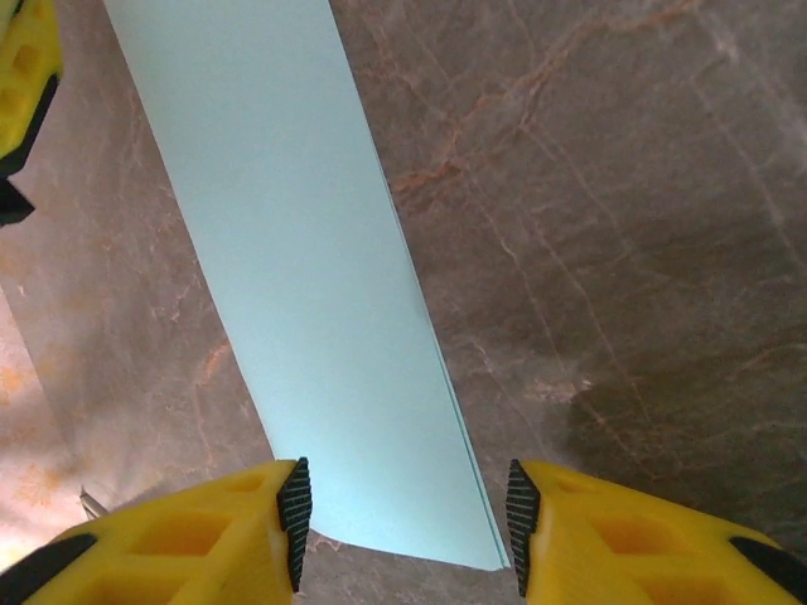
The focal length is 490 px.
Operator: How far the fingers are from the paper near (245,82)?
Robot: 11.0 centimeters
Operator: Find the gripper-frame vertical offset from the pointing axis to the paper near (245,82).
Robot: up 6.7 centimeters
